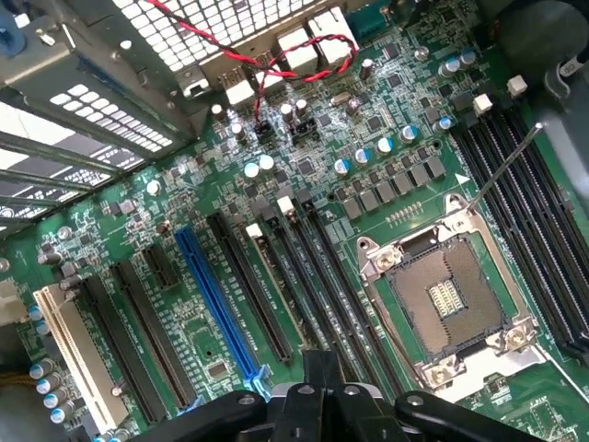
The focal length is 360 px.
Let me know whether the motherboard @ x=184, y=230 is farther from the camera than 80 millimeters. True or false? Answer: True.
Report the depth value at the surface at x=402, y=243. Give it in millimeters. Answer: Roughly 204 millimeters.
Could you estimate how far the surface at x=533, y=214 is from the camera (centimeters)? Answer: Estimated at 20.1 centimeters.
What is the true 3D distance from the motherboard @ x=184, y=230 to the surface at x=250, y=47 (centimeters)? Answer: About 10.1 centimeters apart.
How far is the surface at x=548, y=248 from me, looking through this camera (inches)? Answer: Roughly 8.0 inches from the viewpoint.
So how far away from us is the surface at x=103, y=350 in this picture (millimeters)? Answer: I'd estimate 209 millimeters.
